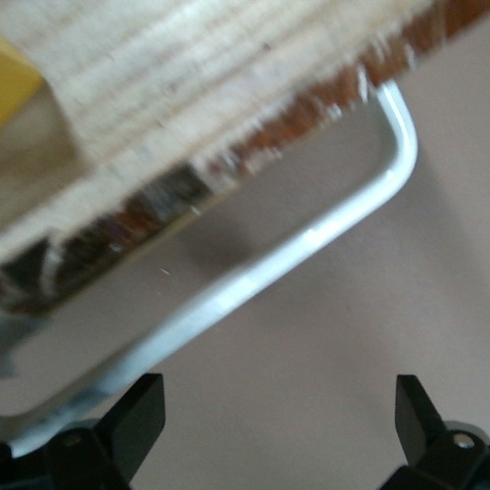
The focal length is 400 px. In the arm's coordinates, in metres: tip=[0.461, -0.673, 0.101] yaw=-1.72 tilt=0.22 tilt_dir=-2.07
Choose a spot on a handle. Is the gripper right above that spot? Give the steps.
Handle: pixel (310, 240)
Where the gripper would land: (255, 315)
Offset right in the picture ≈ 0.005 m
Offset up in the picture ≈ 0.073 m
Picture right, in the arm's axes = (cos(yaw), sin(yaw)) = (cos(-1.72), sin(-1.72)) = (-0.149, -0.989)
Picture up, in the arm's axes = (-sin(yaw), cos(yaw)) = (0.989, -0.149)
Move = offset right × picture right + offset up × picture up = 0.005 × (-0.149, -0.989) + 0.073 × (0.989, -0.149) = (0.071, -0.016) m
Goal = tip + move = (0.461, -0.673) + (0.071, -0.016) = (0.532, -0.689) m
Length of the move = √(0.071² + (-0.016)²) = 0.073 m
Lined up (within 0.02 m)? 0.073 ≥ 0.02, so no
